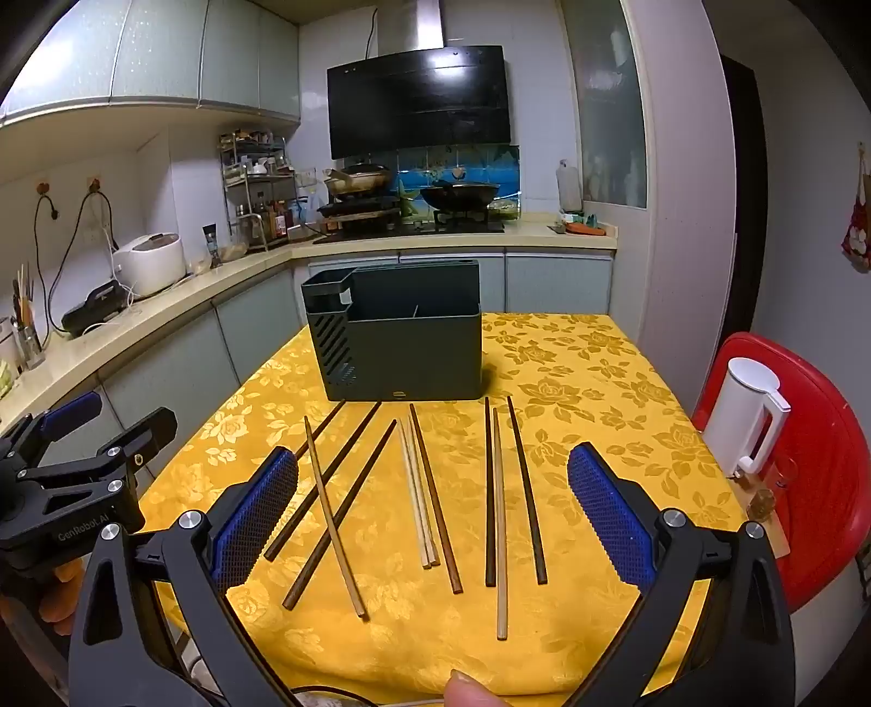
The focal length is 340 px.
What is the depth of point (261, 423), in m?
0.404
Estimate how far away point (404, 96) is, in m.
1.180
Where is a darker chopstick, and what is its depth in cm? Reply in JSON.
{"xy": [518, 440], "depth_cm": 34.8}
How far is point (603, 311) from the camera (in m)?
1.087
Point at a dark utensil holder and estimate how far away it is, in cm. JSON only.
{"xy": [394, 332], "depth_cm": 38.7}
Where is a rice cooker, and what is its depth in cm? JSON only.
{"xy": [149, 264], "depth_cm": 78.8}
